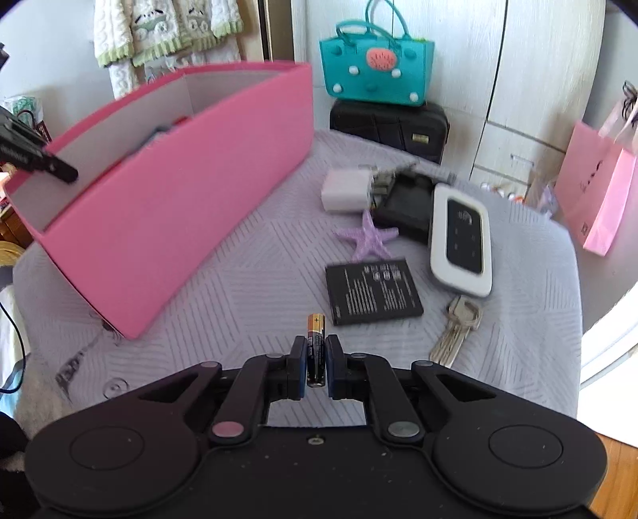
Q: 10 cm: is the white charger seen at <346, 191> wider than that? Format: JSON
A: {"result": false}
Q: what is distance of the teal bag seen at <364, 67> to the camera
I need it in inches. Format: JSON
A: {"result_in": 27}
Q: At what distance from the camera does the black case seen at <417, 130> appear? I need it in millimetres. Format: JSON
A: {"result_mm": 758}
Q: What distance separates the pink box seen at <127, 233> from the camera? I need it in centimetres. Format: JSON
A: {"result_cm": 15}
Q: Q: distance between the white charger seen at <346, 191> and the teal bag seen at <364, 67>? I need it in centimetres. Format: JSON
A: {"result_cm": 70}
